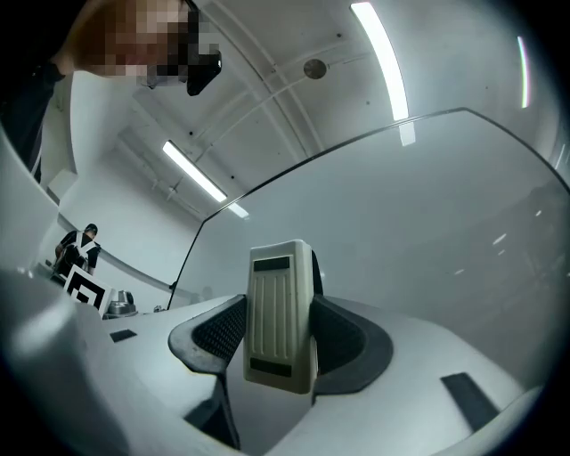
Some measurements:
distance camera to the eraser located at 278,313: 8.2 cm
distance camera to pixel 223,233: 50.6 cm
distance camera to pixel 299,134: 187.8 cm
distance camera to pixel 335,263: 21.4 cm
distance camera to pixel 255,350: 7.5 cm
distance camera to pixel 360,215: 23.6 cm
